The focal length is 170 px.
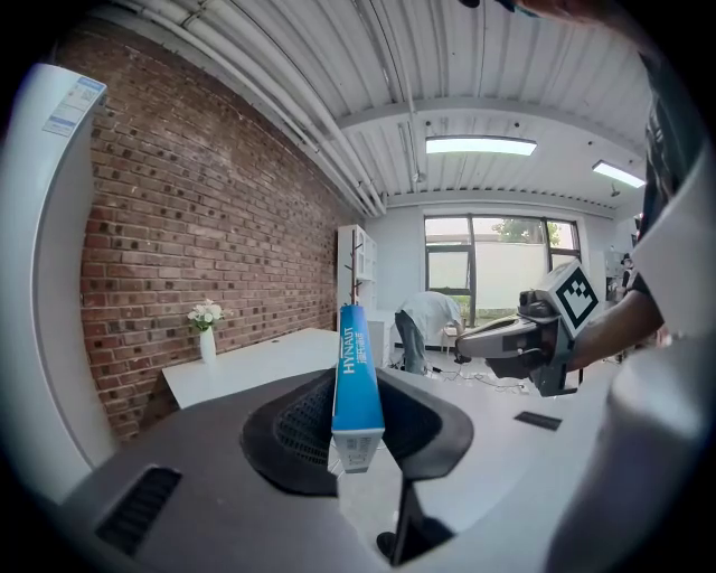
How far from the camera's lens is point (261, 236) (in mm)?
1085

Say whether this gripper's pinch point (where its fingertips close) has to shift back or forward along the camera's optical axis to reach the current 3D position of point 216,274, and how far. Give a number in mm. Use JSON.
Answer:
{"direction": "forward", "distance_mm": 682}

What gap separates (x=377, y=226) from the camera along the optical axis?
128.17 inches

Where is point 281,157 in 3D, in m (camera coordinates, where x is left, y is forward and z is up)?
(0.652, 1.175, 1.124)

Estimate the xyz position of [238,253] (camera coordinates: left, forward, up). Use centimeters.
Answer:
(74.1, 92.5, 21.3)

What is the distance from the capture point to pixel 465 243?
3015 mm

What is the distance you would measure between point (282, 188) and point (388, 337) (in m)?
1.969

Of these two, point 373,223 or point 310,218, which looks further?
point 373,223

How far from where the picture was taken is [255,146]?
920 millimetres

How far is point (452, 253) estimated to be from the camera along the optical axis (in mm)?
3099

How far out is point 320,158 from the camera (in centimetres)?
152.6

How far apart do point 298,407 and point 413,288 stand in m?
3.125

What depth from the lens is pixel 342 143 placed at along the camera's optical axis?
1.329 m

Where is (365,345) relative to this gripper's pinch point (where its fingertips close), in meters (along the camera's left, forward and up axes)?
(0.003, -0.004, 0.016)

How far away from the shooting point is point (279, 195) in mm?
1208

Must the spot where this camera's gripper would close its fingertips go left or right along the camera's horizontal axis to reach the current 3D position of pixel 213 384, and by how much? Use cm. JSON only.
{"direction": "left", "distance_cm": 59.4}

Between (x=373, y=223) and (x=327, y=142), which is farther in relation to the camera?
(x=373, y=223)

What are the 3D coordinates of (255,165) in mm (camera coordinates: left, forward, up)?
(732, 955, 884)

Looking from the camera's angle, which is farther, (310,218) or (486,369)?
(486,369)

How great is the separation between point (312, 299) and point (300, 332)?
40.4 centimetres

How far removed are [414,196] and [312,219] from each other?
2313mm

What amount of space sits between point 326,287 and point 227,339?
1213mm

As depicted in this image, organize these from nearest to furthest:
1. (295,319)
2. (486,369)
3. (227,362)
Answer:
(227,362) → (295,319) → (486,369)

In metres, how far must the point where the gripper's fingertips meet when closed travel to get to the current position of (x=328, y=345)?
1.098

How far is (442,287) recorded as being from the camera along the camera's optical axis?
3127 mm

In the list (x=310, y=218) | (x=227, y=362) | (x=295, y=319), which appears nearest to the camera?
(x=227, y=362)

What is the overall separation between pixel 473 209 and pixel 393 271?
2.082m
